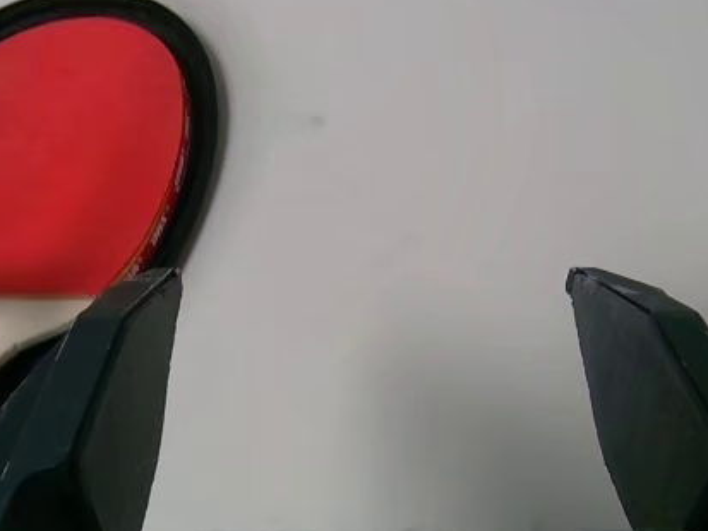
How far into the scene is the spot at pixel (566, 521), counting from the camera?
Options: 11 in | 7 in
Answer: 7 in
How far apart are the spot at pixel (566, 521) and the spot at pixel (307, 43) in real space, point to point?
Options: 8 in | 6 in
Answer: 8 in
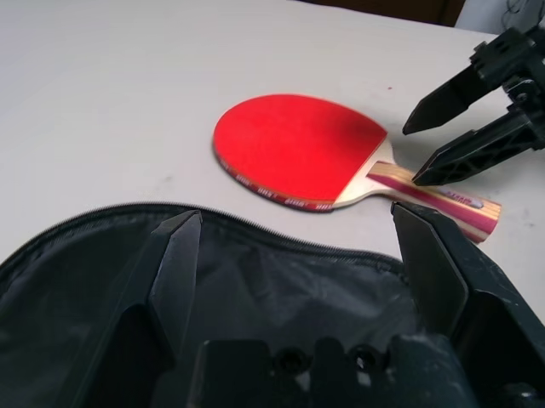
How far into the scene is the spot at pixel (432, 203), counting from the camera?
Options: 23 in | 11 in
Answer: 11 in
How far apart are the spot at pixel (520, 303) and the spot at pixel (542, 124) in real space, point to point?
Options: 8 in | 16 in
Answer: 8 in
